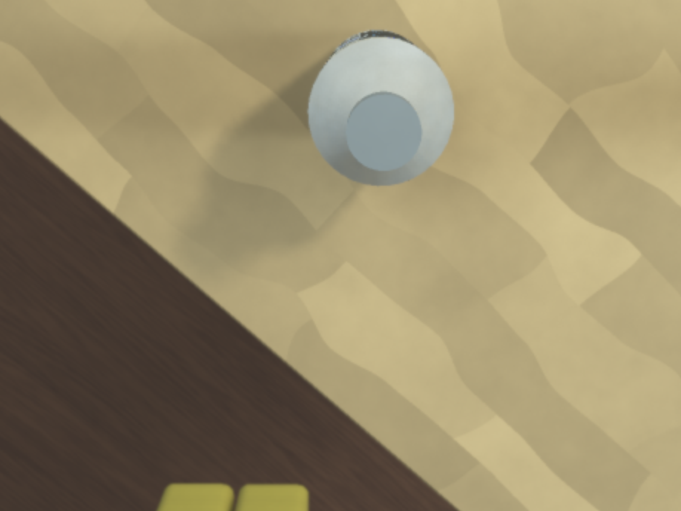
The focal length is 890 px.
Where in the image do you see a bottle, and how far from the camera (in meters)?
[380, 115], 0.352 meters

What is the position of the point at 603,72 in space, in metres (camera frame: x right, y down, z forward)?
(0.162, -0.113, 0.552)

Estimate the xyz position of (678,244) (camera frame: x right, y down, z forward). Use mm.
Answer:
(220, -7, 580)

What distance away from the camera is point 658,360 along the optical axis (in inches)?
23.68

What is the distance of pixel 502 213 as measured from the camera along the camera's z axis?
1.893 feet

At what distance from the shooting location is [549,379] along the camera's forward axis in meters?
0.607

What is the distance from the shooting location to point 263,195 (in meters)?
0.578

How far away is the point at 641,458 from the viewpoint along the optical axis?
0.621 metres

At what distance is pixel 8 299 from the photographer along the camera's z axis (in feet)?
5.045

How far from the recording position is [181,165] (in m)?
0.574

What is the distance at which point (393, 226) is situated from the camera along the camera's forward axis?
0.581 meters
